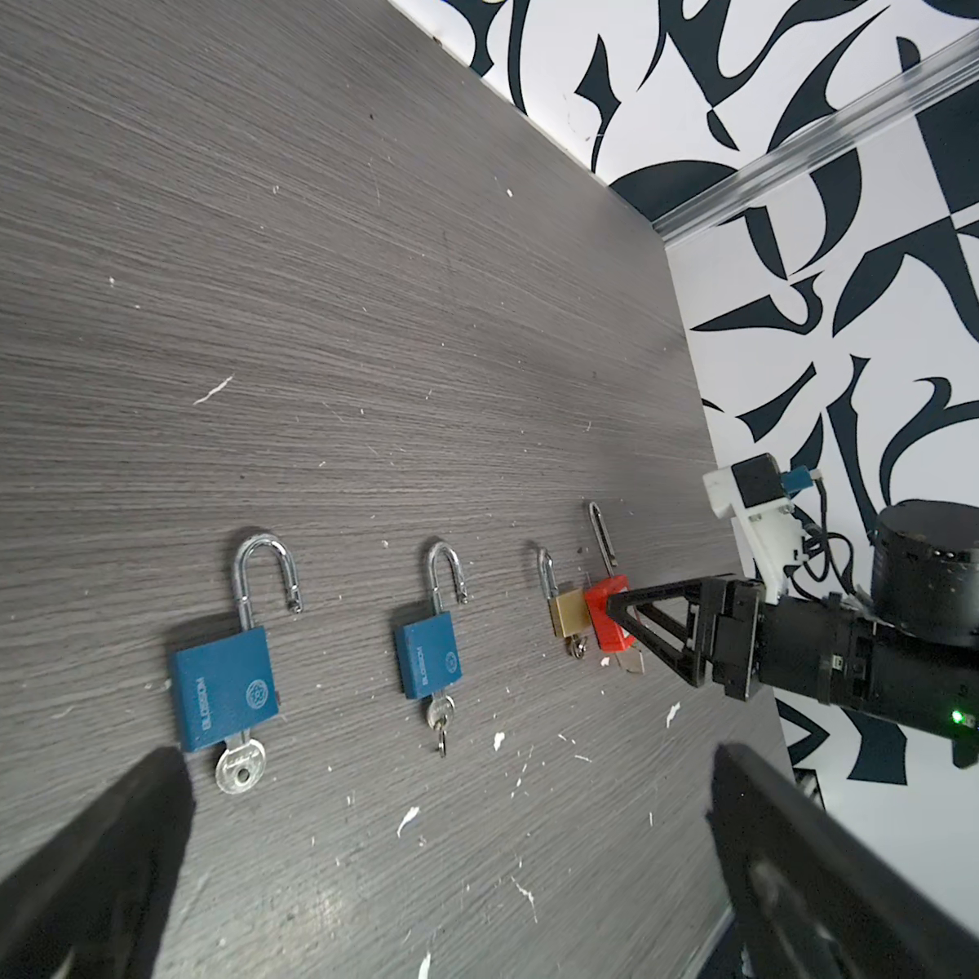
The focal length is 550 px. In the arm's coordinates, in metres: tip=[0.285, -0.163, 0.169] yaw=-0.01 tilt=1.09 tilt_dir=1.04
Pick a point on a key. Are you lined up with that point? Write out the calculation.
Key: at (630, 663)
Where the gripper would land if lowered vertically: (135, 756)
Gap right in the picture ≈ 0.369 m
Gap up in the picture ≈ 0.052 m
Picture right, in the arm's axes = (cos(yaw), sin(yaw)) = (cos(-0.01), sin(-0.01)) = (1.000, -0.010)
Picture up, in the arm's axes = (-sin(yaw), cos(yaw)) = (0.010, 1.000)
Move = gap right × picture right + gap up × picture up = 0.369 × (1.000, -0.010) + 0.052 × (0.010, 1.000) = (0.370, 0.048) m
New position = tip + move = (0.285, -0.163) + (0.370, 0.048) = (0.655, -0.115) m
Distance to move = √(0.370² + 0.048²) = 0.373 m
Lined up (within 0.02 m)? 0.373 ≥ 0.02, so no
